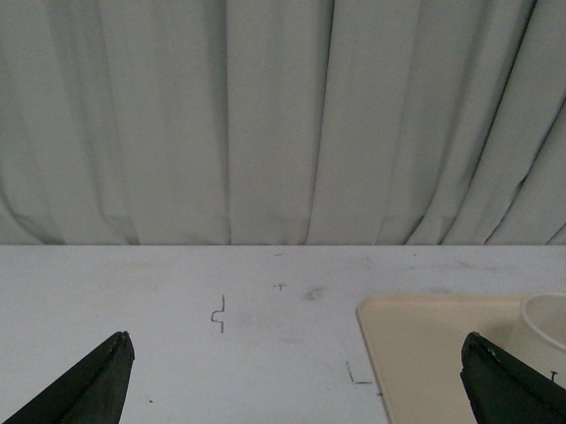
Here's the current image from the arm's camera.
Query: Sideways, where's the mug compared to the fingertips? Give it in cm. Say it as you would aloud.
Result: Right twenty-four centimetres.
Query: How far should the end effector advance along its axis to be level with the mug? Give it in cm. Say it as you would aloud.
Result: Eighteen centimetres.
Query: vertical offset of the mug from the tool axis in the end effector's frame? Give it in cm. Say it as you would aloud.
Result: Down seventeen centimetres.
